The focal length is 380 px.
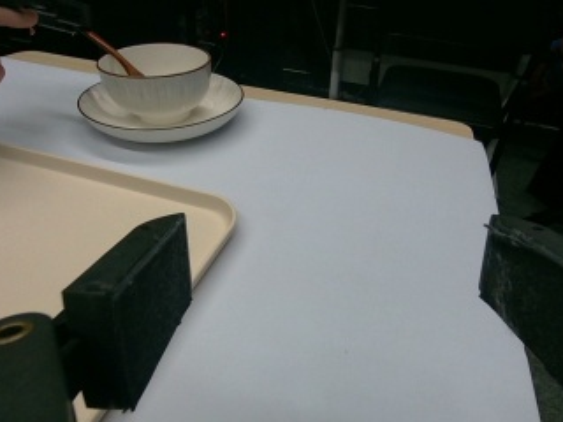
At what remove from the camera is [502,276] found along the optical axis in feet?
0.282

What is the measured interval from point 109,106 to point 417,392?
439 millimetres

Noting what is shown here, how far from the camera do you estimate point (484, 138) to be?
1087mm

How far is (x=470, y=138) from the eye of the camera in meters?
0.498

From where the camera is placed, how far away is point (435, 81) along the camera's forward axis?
1.245m

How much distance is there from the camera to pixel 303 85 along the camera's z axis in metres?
2.115

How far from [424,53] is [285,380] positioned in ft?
5.414

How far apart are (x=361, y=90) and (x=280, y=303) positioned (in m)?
1.752

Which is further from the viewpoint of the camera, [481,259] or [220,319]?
[481,259]

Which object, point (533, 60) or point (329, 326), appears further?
point (533, 60)

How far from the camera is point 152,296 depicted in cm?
7.8

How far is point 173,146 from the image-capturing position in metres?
0.414

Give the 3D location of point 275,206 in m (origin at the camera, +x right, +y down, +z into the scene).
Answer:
(-0.005, -0.004, 0.334)

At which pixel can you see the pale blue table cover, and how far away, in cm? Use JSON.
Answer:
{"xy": [354, 229], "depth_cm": 31.2}

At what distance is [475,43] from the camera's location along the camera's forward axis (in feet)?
3.216

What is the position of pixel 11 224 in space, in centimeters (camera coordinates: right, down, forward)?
(-20.9, 1.0, 30.7)

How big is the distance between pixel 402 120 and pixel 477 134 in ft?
2.273

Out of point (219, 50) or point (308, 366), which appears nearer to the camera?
point (308, 366)
